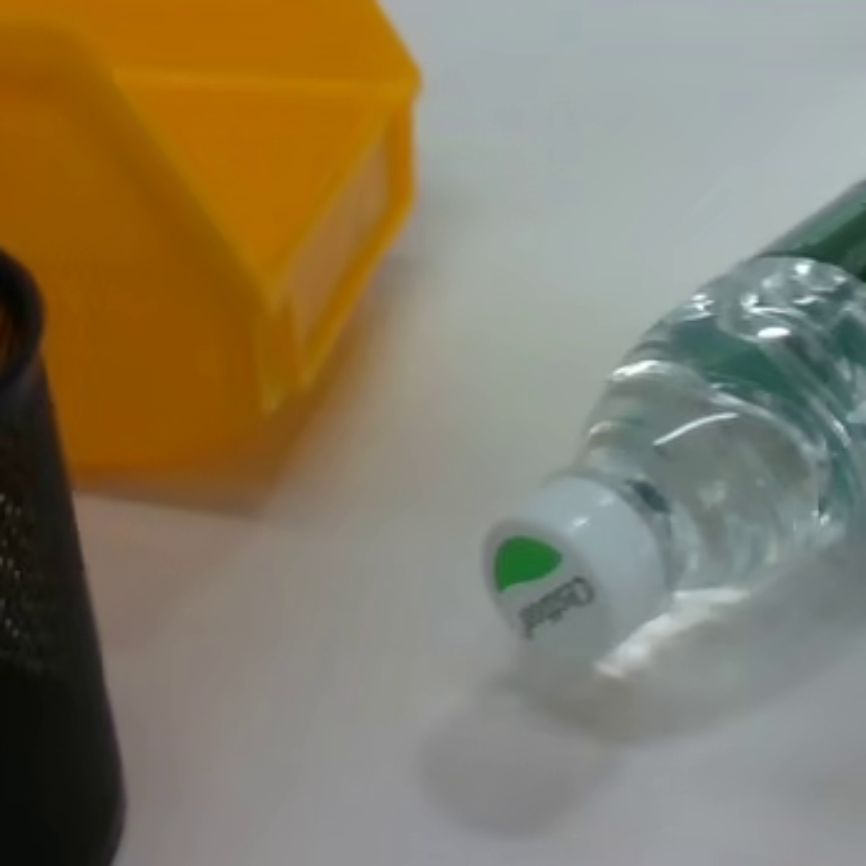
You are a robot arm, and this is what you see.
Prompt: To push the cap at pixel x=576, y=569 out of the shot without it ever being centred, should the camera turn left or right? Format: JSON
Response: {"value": "left"}

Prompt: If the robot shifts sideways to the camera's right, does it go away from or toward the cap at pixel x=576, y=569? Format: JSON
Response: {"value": "toward"}

